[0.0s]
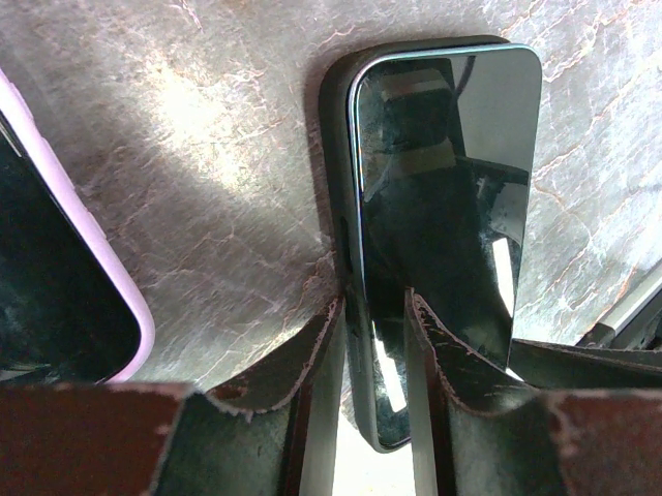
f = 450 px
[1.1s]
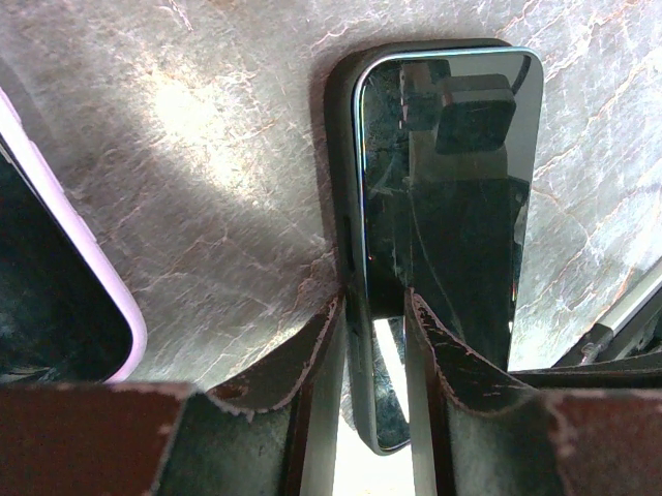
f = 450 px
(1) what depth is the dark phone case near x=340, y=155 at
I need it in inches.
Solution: 5.1
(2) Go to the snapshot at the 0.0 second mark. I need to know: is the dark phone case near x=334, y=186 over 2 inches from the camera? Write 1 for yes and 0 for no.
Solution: 1
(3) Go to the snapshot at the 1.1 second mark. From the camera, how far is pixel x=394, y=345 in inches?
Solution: 6.4
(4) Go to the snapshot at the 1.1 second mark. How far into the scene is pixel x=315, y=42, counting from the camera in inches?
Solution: 4.7
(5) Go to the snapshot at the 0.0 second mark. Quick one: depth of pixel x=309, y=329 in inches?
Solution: 4.3
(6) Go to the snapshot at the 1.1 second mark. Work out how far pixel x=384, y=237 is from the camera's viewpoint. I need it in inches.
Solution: 5.6
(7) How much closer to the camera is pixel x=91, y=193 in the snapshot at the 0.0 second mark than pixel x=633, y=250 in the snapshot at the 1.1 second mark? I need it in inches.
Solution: 6.6
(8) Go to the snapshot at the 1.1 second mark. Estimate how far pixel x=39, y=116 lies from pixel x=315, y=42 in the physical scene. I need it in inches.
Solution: 2.6
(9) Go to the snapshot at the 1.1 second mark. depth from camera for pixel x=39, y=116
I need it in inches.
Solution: 3.8
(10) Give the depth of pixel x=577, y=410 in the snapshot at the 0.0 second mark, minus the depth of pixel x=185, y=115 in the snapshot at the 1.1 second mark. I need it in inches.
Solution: -3.1
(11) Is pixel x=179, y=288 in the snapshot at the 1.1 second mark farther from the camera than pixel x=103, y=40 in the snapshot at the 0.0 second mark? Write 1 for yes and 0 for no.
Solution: 1
